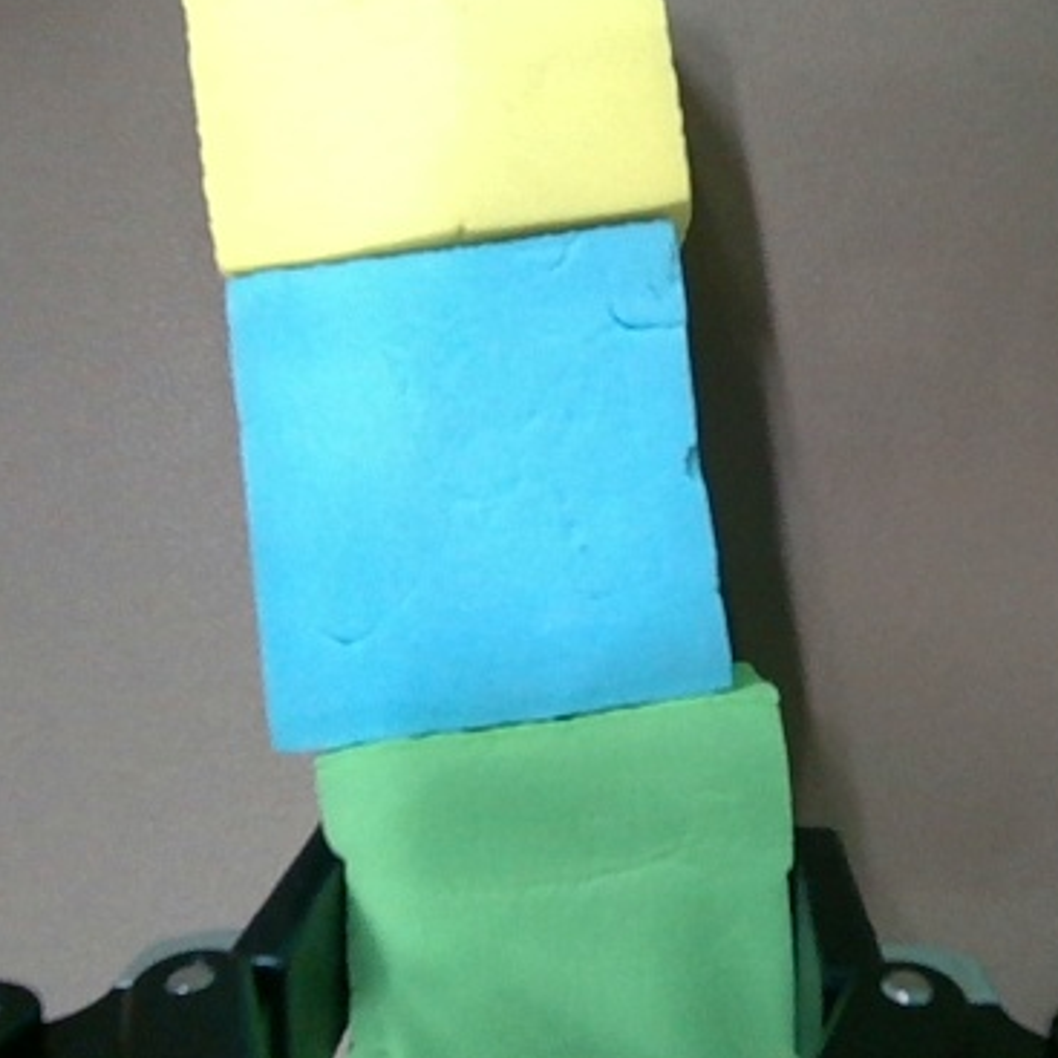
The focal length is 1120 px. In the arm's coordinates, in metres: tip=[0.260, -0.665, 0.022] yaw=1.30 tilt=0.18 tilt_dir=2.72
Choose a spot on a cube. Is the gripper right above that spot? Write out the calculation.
Cube: at (560, 941)
Going straight down, the gripper lands at: (578, 914)
Gap right in the picture: about 0.000 m
Gap up in the picture: about 0.005 m (as if seen from straight overhead; perspective puts the point's pixel below the landing spot)
Picture right, in the arm's axes = (cos(yaw), sin(yaw)) = (cos(1.30), sin(1.30)) = (0.267, 0.964)
Picture up, in the arm's axes = (-sin(yaw), cos(yaw)) = (-0.964, 0.267)
Move = gap right * picture right + gap up * picture up = 0.000 * (0.267, 0.964) + 0.005 * (-0.964, 0.267) = (-0.005, 0.001) m
New position = tip + move = (0.260, -0.665) + (-0.005, 0.001) = (0.255, -0.664) m
Length of the move = sqrt((-0.005)^2 + 0.001^2) = 0.005 m
Lined up (within 0.02 m)? 0.005 < 0.02, so yes
